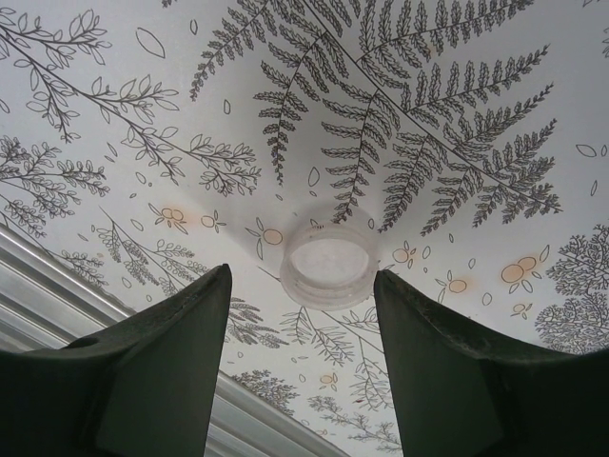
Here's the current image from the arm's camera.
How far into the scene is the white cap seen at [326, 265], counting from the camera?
16.9 centimeters
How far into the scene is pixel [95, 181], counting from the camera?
14.7 centimeters
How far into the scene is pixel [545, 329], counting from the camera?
19.0 centimeters
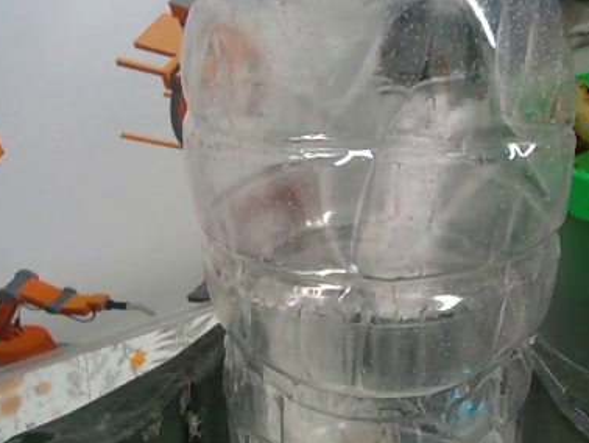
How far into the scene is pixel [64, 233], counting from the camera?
76.4 centimeters
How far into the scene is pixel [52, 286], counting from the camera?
79.9 centimeters
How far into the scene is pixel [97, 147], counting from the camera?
71.6 centimeters
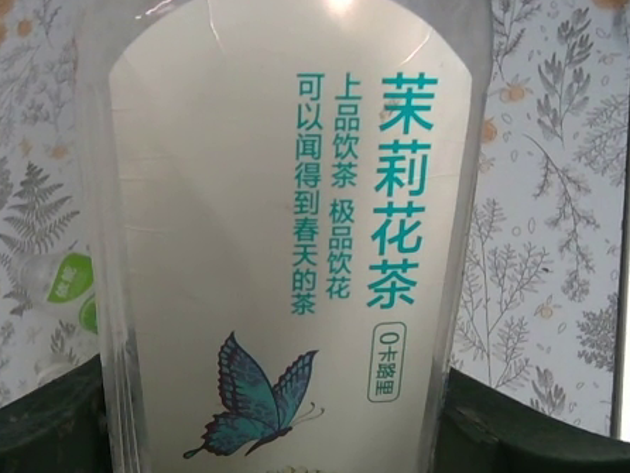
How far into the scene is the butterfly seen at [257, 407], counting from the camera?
7.7 centimeters
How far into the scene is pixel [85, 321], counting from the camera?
42.8 centimeters
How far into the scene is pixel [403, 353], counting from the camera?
7.5 centimeters
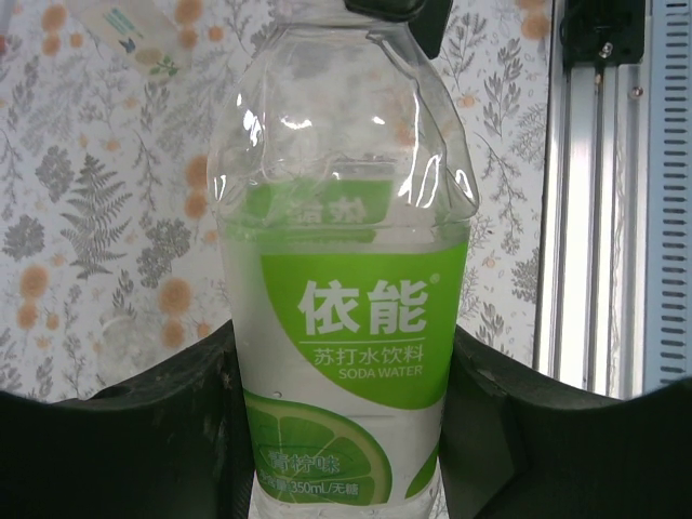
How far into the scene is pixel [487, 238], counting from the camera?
41.8 centimeters
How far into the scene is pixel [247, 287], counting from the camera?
8.8 centimeters
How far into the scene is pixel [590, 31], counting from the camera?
41.6 centimeters
